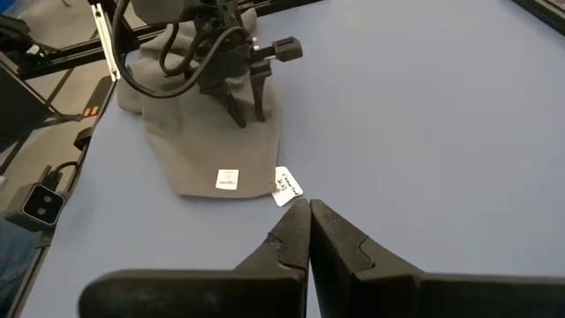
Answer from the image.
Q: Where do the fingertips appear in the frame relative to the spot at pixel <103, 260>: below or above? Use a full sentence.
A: In the frame, the fingertips are above the spot at pixel <103, 260>.
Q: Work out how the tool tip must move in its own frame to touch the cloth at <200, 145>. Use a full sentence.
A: In the end effector's own frame, reaching the cloth at <200, 145> takes a move of 123 mm to the left, 61 mm down and 272 mm forward.
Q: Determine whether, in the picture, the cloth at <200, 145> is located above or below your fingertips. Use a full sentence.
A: In the picture, the cloth at <200, 145> is above the fingertips.
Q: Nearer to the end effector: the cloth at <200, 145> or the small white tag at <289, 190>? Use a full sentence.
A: Between the cloth at <200, 145> and the small white tag at <289, 190>, the end-of-arm tool is nearest to the small white tag.
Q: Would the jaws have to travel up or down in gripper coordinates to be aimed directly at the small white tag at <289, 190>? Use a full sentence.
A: In the gripper frame, pointing straight at the small white tag at <289, 190> requires the gripper to move down.
